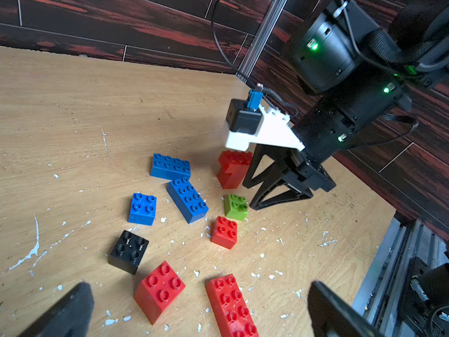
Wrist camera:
fingertips—the lime green brick distance?
Answer:
25.4 cm
How far away does the black square near <127, 253> sit from the point where this was shot?
Answer:
23.3 cm
Is the black square near <127, 253> further left than the gripper is?
Answer:
yes
From the wrist camera view, how far is the red square near <225, 228> from the fingertips?
Answer:
21.9 cm
